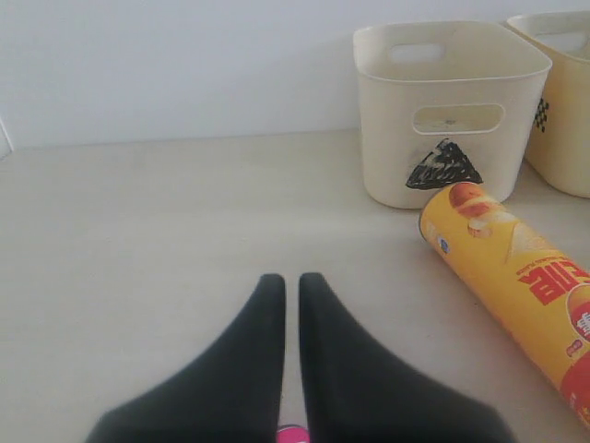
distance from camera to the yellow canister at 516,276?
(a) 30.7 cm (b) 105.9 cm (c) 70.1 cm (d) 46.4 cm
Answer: (a) 30.7 cm
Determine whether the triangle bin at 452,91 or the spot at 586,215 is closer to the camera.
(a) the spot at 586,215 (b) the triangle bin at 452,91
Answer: (b) the triangle bin at 452,91
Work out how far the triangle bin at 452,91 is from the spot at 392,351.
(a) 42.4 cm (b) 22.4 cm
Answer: (b) 22.4 cm
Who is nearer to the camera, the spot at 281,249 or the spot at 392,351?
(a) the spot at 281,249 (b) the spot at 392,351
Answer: (b) the spot at 392,351
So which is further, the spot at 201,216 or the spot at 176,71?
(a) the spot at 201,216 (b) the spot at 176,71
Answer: (b) the spot at 176,71
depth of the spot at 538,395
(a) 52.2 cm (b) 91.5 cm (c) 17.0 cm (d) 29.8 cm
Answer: (d) 29.8 cm
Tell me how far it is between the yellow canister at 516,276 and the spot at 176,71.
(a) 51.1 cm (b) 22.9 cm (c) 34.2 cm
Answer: (a) 51.1 cm
